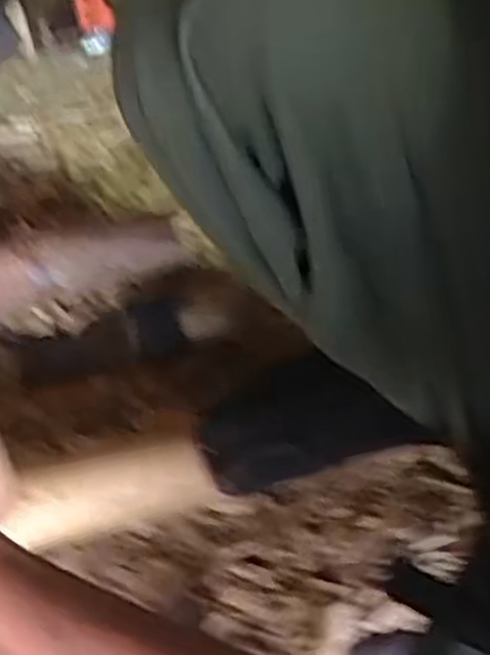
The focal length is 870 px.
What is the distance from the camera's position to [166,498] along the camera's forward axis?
2.076ft

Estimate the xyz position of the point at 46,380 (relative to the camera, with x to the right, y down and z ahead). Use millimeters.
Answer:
(-170, 45, 740)

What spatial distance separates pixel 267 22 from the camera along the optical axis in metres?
0.283

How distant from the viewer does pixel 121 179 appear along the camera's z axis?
82.5cm

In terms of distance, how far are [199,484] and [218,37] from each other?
0.408 metres

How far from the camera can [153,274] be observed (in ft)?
2.489

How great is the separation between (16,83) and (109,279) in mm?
240

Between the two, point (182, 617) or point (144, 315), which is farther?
point (144, 315)

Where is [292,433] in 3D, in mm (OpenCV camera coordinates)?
(34, 76, 625)

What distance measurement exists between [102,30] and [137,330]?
32.3 cm

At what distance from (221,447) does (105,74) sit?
0.430 metres

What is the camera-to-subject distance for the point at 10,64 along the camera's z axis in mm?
845

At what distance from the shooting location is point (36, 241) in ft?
2.377

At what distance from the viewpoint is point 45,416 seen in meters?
0.736

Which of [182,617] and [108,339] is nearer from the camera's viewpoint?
[182,617]

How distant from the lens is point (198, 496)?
641 millimetres

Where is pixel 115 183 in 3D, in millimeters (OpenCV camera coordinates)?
(-123, -137, 823)

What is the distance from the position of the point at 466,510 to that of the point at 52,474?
34.0 cm

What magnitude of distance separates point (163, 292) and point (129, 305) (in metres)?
0.032

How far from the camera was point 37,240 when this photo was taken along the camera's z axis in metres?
0.725
